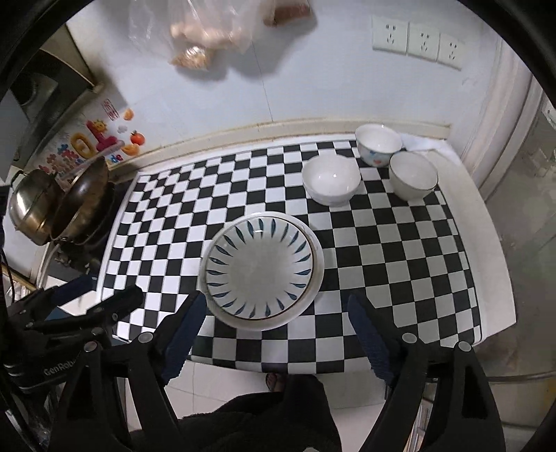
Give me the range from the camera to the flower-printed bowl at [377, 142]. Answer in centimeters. Approximately 42.2 cm.
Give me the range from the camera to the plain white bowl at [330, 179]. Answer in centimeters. Approximately 43.2 cm.
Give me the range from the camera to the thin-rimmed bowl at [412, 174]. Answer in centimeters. Approximately 38.4 cm.
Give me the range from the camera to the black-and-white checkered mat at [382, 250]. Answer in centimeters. Approximately 35.8 cm.
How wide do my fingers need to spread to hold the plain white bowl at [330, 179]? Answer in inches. Looks like 4.6 in.
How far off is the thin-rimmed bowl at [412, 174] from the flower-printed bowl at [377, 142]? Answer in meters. They're about 0.109 m apart.
